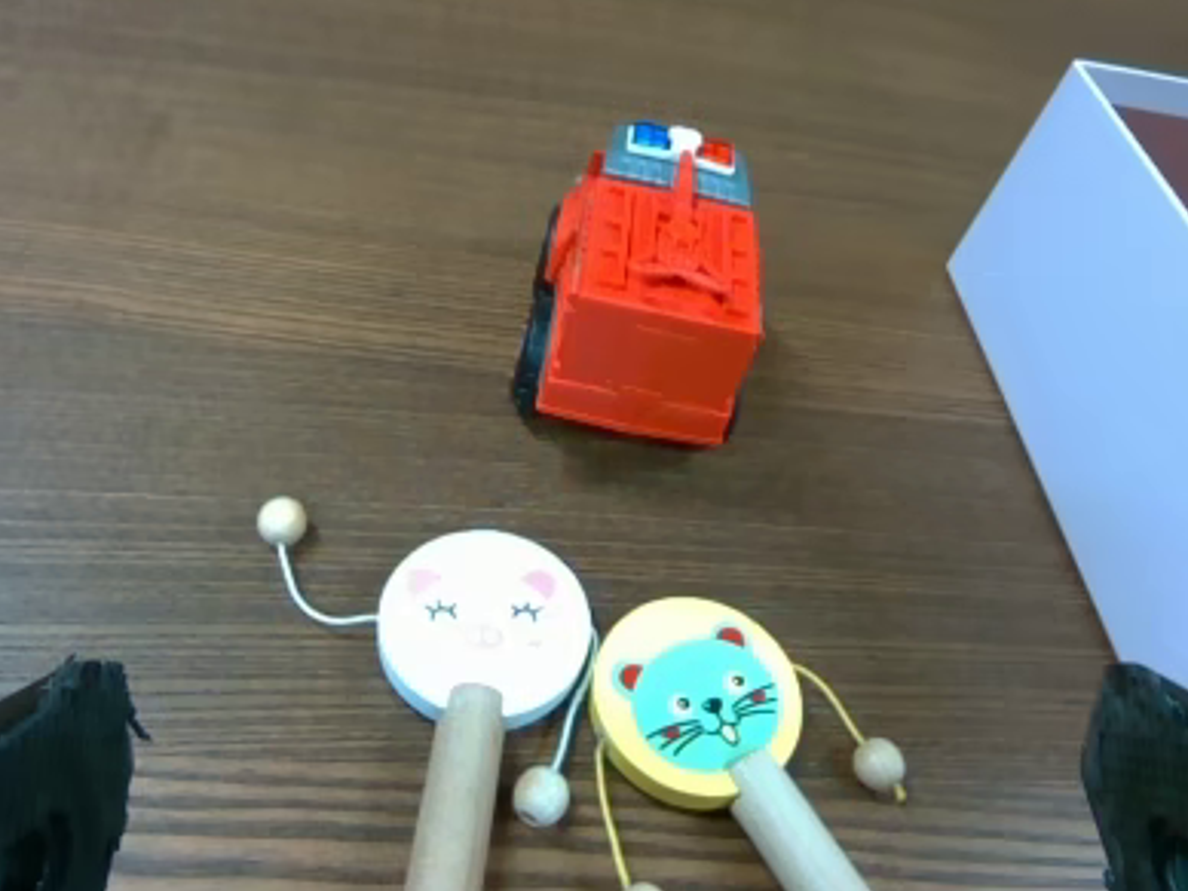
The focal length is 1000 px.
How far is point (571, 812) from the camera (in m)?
0.215
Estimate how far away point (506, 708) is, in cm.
21.7
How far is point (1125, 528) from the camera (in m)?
0.273
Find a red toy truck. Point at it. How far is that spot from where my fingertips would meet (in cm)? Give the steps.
Where the fingertips would meet: pixel (602, 712), depth ≈ 9.5 cm
Red toy truck: pixel (644, 332), depth ≈ 23.6 cm
Ahead = object depth − fingertip depth = 23.6 − 9.5 = 14.1 cm
Right of the fingertips ≈ 0.8 cm
Down from the fingertips ≈ -4.0 cm
Distance = √(ahead² + right² + down²) = √(14.1² + 0.8² + (-4.0)²) = 14.7 cm
